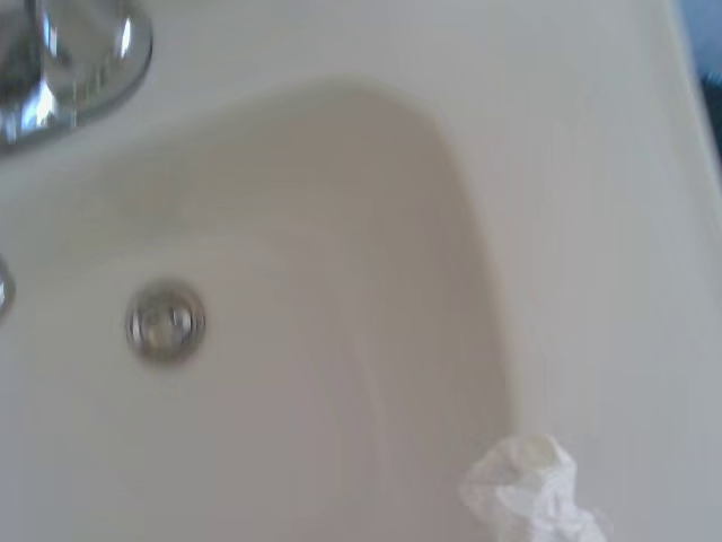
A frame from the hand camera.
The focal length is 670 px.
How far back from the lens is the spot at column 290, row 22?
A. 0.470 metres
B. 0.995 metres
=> A
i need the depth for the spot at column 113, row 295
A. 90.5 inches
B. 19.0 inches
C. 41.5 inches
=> B
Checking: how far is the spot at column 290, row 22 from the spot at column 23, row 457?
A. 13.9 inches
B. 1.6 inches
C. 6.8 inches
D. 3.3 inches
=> A
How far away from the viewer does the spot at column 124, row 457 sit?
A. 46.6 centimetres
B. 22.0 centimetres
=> A
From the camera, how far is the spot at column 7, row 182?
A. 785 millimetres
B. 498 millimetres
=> B
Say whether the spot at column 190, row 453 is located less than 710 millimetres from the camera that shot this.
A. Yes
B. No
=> A
